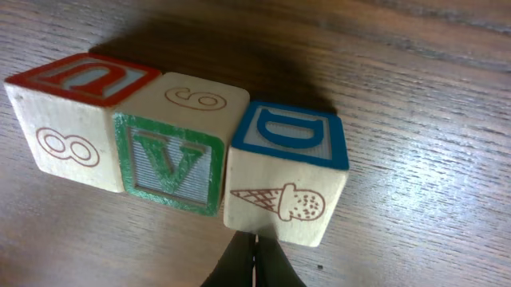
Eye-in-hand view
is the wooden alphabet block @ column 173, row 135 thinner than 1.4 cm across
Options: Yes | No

No

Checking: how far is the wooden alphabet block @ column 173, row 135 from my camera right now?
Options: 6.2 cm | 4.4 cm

6.2 cm

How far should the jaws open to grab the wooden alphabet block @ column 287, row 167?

2.8 cm

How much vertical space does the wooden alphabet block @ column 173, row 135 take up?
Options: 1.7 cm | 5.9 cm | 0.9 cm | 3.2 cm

3.2 cm

